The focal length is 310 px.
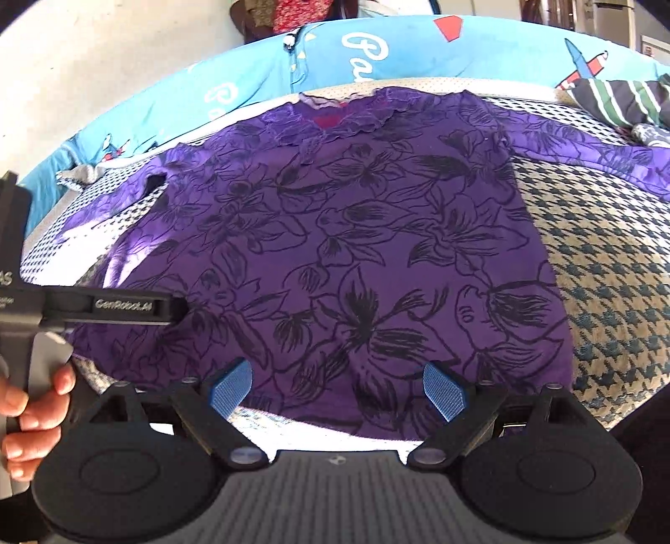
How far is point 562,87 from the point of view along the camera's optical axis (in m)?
0.404

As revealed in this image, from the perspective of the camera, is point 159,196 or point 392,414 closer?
point 392,414

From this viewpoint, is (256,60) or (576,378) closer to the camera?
(576,378)

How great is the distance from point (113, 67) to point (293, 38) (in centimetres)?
87.5

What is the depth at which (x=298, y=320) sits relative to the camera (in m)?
0.217

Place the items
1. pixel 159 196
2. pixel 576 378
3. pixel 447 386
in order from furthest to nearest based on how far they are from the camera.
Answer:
1. pixel 159 196
2. pixel 576 378
3. pixel 447 386

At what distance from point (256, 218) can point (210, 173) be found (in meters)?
0.182

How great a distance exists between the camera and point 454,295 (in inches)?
7.79

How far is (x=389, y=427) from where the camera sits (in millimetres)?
176

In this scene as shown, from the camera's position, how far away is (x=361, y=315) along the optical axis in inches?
8.20

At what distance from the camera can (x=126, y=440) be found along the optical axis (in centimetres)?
5.3

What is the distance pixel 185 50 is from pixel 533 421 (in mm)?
1658

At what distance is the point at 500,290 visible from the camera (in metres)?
0.190

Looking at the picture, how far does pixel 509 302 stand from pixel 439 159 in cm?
19.8

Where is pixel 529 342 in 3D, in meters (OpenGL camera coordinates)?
(0.121, -0.033, -0.168)

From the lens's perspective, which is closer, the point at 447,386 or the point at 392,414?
the point at 447,386

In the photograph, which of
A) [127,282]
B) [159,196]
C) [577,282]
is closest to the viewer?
[577,282]

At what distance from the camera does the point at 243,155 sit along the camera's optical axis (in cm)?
43.4

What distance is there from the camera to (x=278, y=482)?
0.161 feet

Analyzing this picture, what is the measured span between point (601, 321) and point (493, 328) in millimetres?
91

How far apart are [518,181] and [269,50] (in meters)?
0.543

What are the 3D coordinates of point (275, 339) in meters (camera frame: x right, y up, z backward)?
(-0.042, -0.034, -0.211)

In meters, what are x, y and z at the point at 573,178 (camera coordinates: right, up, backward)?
(0.268, 0.127, -0.260)
